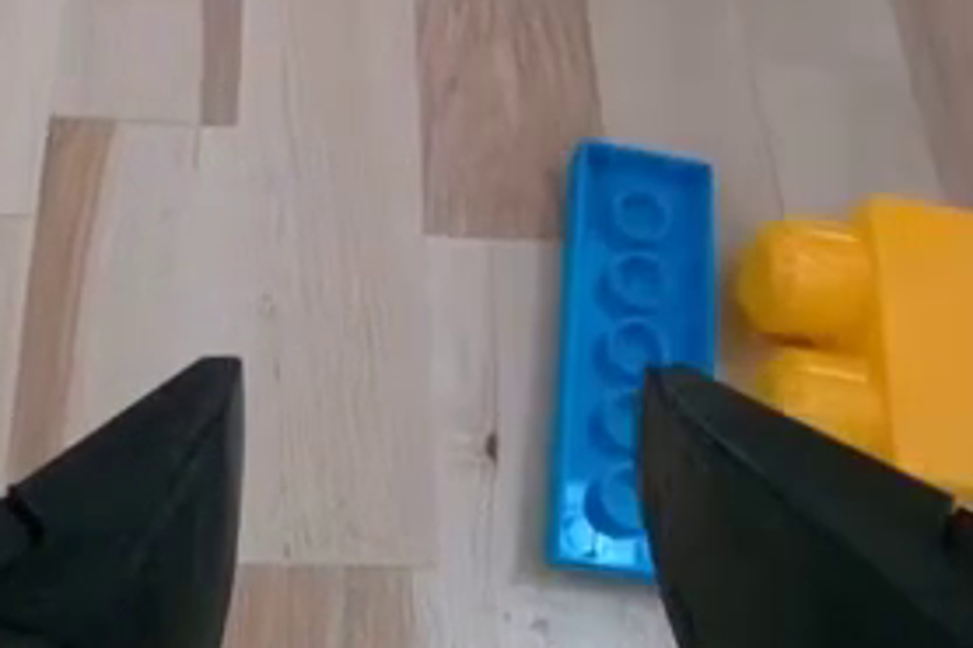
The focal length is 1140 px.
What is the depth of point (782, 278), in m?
0.243
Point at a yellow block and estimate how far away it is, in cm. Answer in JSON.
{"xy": [908, 295], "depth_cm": 23.6}
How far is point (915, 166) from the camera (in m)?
0.288
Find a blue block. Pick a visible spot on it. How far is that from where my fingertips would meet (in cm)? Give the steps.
Where the fingertips would meet: pixel (447, 403), depth ~ 10.9 cm
Blue block: pixel (635, 257), depth ~ 25.4 cm
Ahead = object depth - fingertip depth = 25.4 - 10.9 = 14.5 cm
Right of the fingertips ~ 5.6 cm
Down from the fingertips ~ -0.8 cm
Total distance = sqrt(ahead**2 + right**2 + down**2) = sqrt(14.5**2 + 5.6**2 + (-0.8)**2) = 15.6 cm
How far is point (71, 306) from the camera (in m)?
0.246
